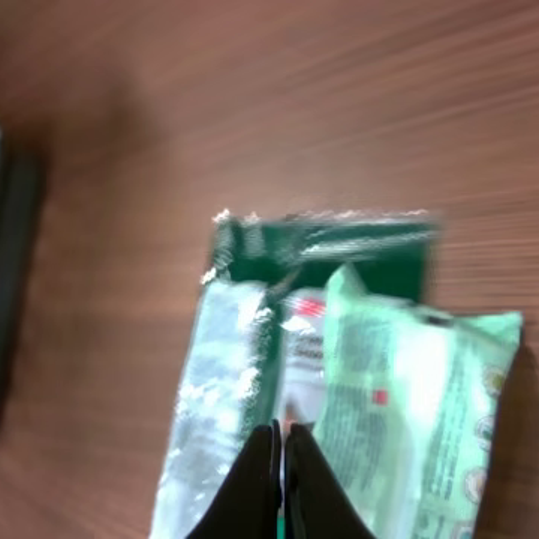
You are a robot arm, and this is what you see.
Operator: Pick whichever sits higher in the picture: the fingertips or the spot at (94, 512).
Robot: the fingertips
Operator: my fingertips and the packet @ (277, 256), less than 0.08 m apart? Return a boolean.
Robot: false
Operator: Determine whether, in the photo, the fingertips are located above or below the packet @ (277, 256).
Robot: below
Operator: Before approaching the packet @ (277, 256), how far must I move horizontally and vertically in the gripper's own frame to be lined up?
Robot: left 0.003 m; down 0.037 m
